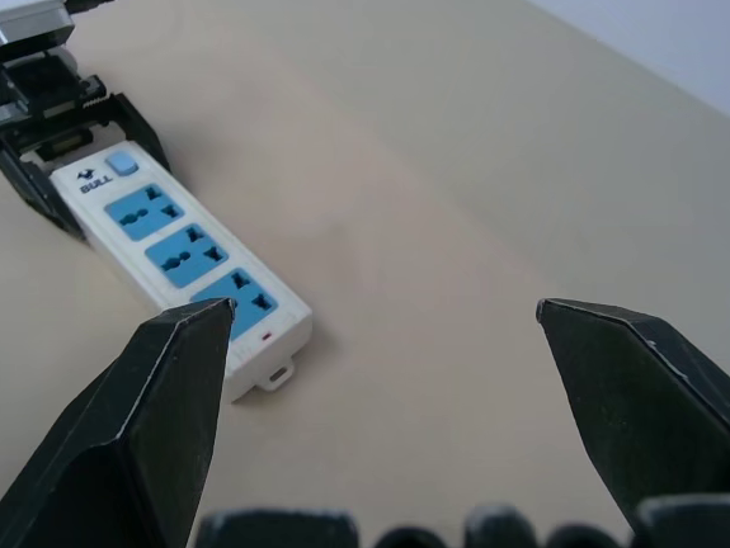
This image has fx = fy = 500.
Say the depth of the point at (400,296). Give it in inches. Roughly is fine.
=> 13 in
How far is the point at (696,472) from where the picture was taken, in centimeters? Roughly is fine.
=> 6 cm
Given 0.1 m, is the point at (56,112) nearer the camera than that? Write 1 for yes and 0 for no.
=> 0
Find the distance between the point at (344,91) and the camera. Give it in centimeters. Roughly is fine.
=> 45 cm
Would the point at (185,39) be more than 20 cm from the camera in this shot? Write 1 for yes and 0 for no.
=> 1
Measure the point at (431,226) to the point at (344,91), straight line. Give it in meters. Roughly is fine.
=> 0.17 m
